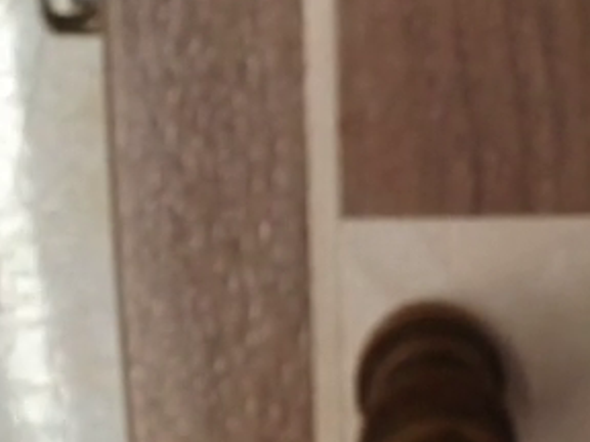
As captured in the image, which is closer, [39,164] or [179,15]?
[179,15]

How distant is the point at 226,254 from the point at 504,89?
36 mm

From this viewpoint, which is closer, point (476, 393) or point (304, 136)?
point (476, 393)

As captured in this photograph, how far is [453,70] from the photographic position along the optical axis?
110 mm

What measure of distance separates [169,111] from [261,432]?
3.8cm

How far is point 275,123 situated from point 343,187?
10mm

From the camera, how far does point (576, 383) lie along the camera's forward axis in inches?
4.50

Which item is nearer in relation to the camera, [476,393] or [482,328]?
[476,393]

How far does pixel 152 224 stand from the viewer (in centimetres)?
11.7

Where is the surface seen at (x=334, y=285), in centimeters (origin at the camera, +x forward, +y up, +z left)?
(11.6, -0.7, -0.4)

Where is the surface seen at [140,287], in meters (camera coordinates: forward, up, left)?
(0.119, -0.008, 0.018)

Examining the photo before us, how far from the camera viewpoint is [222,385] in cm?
11.9

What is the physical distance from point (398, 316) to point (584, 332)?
21mm

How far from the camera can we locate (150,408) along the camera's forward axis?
0.396ft

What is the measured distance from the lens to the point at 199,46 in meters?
0.11

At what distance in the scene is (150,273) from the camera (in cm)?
11.8

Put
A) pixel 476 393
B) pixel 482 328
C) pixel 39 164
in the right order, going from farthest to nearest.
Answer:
pixel 39 164, pixel 482 328, pixel 476 393

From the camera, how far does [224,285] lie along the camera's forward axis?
4.61 inches

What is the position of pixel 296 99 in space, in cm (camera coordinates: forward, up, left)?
(11.3, 1.3, 0.0)

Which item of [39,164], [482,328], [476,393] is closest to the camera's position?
[476,393]

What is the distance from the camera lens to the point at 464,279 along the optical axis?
11.4 cm
